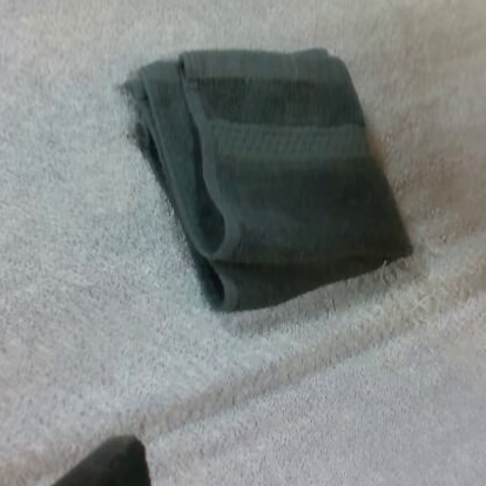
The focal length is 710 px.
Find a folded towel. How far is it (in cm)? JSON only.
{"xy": [276, 177], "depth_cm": 44.4}
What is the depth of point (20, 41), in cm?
38.7
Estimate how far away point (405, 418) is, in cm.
46.0
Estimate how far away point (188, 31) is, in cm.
44.6
